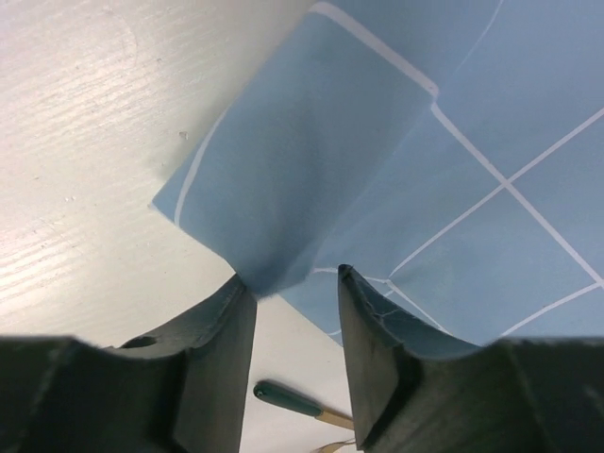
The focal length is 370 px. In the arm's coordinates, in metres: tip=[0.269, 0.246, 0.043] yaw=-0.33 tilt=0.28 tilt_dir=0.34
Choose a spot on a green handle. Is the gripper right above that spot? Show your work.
Green handle: pixel (267, 391)
Going straight down, the gripper lands at: (290, 247)
Offset right in the image ≈ -0.017 m
Offset up in the image ≈ -0.160 m
Image right, in the arm's axes = (cos(yaw), sin(yaw)) = (cos(-0.33), sin(-0.33)) = (0.946, -0.324)
Image up, in the arm's axes = (-sin(yaw), cos(yaw)) = (0.324, 0.946)
Move = offset right × image right + offset up × image up = -0.017 × (0.946, -0.324) + (-0.160) × (0.324, 0.946) = (-0.068, -0.146) m
Target = tip + move = (0.269, 0.246) + (-0.068, -0.146) = (0.201, 0.100) m
Length of the move = √((-0.068)² + (-0.146)²) = 0.161 m
Lined up (within 0.02 m)? 0.161 ≥ 0.02, so no
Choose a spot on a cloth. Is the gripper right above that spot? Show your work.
Cloth: pixel (413, 143)
Going straight down, the gripper lands at: (290, 247)
Offset right in the image ≈ 0.053 m
Offset up in the image ≈ 0.038 m
Image right, in the arm's axes = (cos(yaw), sin(yaw)) = (cos(-0.33), sin(-0.33)) = (0.946, -0.324)
Image up, in the arm's axes = (-sin(yaw), cos(yaw)) = (0.324, 0.946)
Move = offset right × image right + offset up × image up = 0.053 × (0.946, -0.324) + 0.038 × (0.324, 0.946) = (0.062, 0.019) m
Target = tip + move = (0.269, 0.246) + (0.062, 0.019) = (0.331, 0.265) m
Length of the move = √(0.062² + 0.019²) = 0.065 m
Lined up (within 0.02 m)? 0.065 ≥ 0.02, so no
